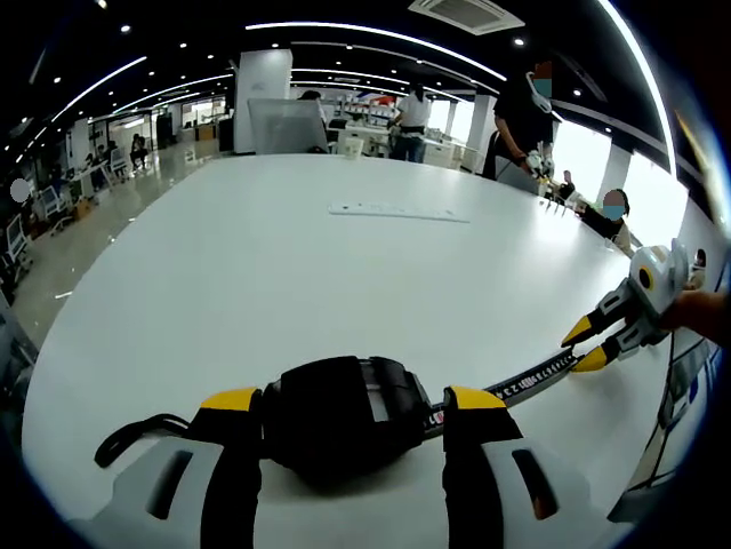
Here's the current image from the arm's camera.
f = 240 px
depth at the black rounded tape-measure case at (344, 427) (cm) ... 8
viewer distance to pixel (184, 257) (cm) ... 28
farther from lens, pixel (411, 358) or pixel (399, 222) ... pixel (399, 222)
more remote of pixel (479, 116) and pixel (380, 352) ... pixel (479, 116)
